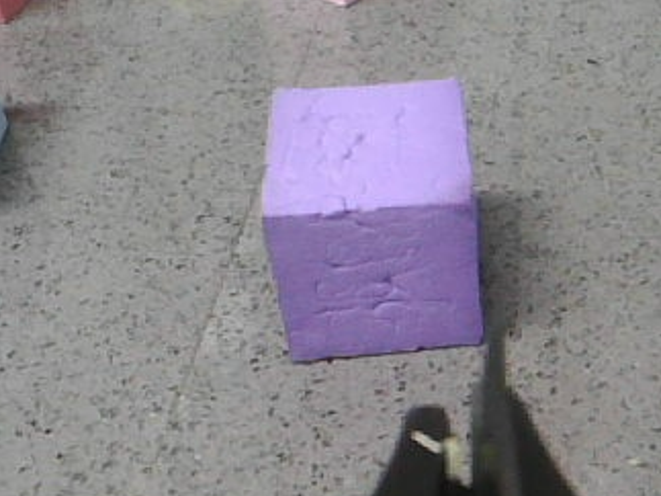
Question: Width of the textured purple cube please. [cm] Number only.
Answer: 5.7

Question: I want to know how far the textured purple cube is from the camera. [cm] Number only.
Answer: 26.9

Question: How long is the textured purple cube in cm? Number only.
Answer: 8.0

